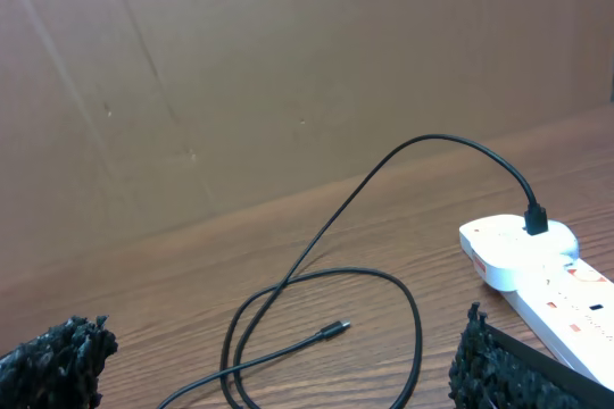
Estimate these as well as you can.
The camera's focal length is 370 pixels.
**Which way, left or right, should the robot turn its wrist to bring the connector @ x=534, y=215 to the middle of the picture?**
Right.

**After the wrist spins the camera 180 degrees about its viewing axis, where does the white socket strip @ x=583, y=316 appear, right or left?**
Left.

